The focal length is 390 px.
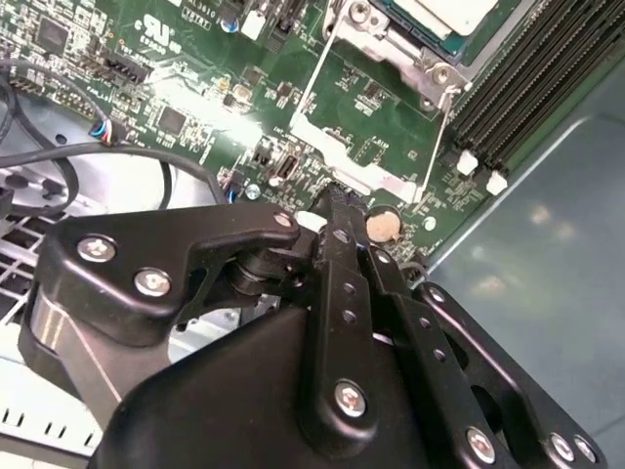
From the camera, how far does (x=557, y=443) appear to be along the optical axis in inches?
3.17

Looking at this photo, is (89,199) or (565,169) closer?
(565,169)

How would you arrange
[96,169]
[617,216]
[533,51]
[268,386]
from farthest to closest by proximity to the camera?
[96,169], [533,51], [617,216], [268,386]

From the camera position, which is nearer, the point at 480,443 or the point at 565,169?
the point at 480,443

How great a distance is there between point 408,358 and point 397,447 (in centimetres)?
2.2

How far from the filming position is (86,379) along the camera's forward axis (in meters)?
0.06

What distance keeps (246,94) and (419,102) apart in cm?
8.2

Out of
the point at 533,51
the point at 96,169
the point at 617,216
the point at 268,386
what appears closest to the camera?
the point at 268,386

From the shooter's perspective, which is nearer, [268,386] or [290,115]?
[268,386]

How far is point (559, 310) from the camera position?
149 mm

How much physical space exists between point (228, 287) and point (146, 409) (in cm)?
5.6

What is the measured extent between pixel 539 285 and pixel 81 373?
167 millimetres

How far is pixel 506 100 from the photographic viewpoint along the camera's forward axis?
0.18 meters

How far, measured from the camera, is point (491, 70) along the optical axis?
17.6 cm

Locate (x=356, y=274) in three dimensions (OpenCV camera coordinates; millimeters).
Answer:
(12, 11, 101)

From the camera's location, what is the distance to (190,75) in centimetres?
17.7

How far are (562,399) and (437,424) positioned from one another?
3.58 inches

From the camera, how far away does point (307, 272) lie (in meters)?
0.12

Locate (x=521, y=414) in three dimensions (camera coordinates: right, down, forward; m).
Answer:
(0.048, 0.042, 0.088)

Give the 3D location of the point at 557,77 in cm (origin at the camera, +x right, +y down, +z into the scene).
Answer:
(11.4, -7.2, 17.7)

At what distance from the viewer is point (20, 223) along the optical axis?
198mm

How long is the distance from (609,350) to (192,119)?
19.2 centimetres

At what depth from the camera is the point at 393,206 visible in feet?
0.71
